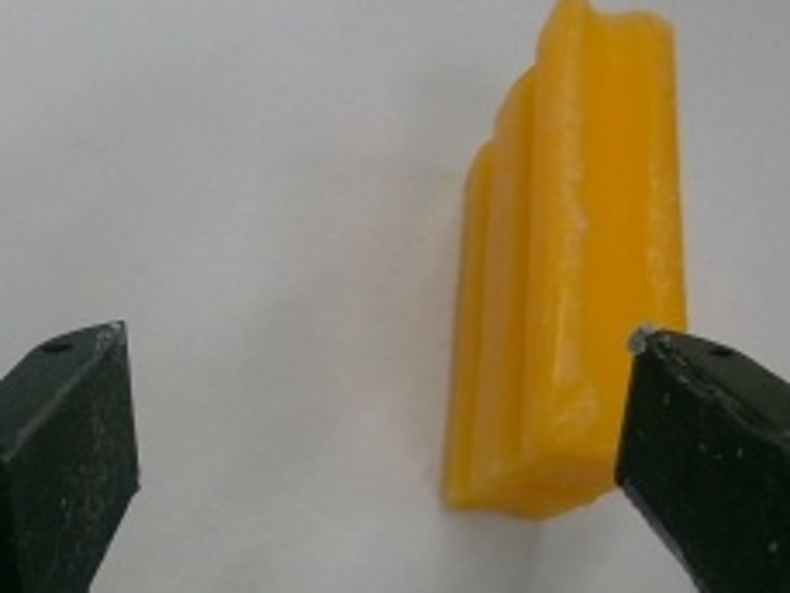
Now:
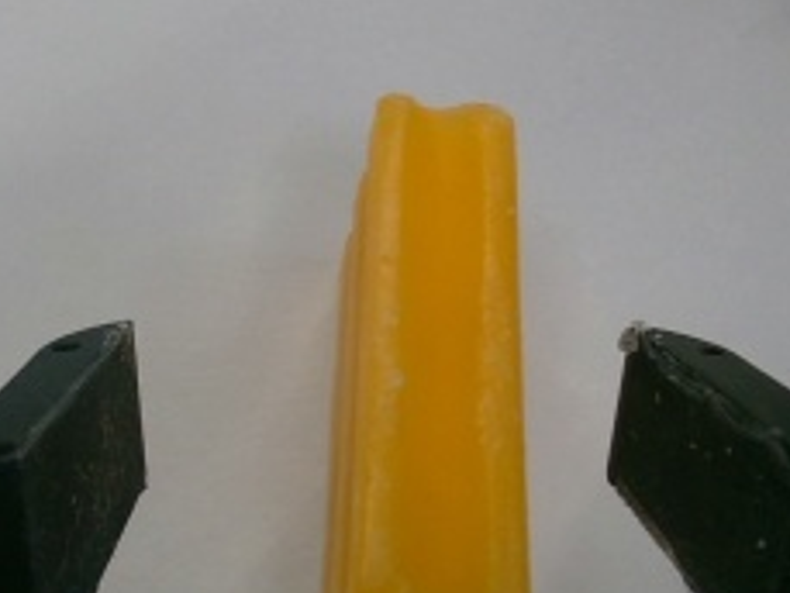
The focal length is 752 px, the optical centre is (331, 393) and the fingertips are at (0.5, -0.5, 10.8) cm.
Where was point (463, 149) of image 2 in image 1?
[632, 49]
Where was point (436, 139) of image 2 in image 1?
[608, 40]
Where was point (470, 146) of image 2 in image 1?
[638, 46]
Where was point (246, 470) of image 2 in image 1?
[376, 347]
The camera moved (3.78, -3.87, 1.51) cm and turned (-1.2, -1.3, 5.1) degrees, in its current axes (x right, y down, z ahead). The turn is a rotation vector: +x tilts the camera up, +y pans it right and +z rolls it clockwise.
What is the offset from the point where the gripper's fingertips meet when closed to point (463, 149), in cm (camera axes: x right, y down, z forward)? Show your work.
In image 1: (632, 49)
Lens distortion: small
Without the rotation = (632, 49) rotated by (1.2, 1.3, -5.1) degrees = (622, 0)
Disparity in x = 622 - 463 = 159 px
Pixels from centre = 622 - 331 = 291 px
Depth = (focal length * move right - pixels from centre * move ahead) / disparity = (752 * 3.78 - 291 * 1.51) / 159 = (2842.56 - 439.41) / 159 = 2403.15 / 159 = 15.1 cm
Right of the camera = (x - centre x) * depth / focal length = (463 - 331) * 15.1 / 752 = 2.7 cm
Down from the camera = (y - centre y) * depth / focal length = (149 - 393) * 15.1 / 752 = -4.9 cm
Offset = (right, down, depth) - fingertips = (2.7, -4.9, 15.1) - (0.5, -0.5, 10.8) = (2.2, -4.4, 4.3) cm
Is that point where the fingertips would close? no
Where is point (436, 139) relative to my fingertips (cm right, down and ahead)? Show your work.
In image 1: (608, 40)
Lens distortion: small
Without the rotation = (608, 40) rotated by (1.2, 1.3, -5.1) degrees = (597, -7)
Disparity in x = 597 - 436 = 161 px
Pixels from centre = 597 - 331 = 266 px
Depth = (focal length * move right - pixels from centre * move ahead) / disparity = (752 * 3.78 - 266 * 1.51) / 161 = (2842.56 - 401.66) / 161 = 2440.9 / 161 = 15.2 cm
Right of the camera = (x - centre x) * depth / focal length = (436 - 331) * 15.2 / 752 = 2.1 cm
Down from the camera = (y - centre y) * depth / focal length = (139 - 393) * 15.2 / 752 = -5.1 cm
Offset = (right, down, depth) - fingertips = (2.1, -5.1, 15.2) - (0.5, -0.5, 10.8) = (1.6, -4.6, 4.4) cm
Is that point where the fingertips would close? no
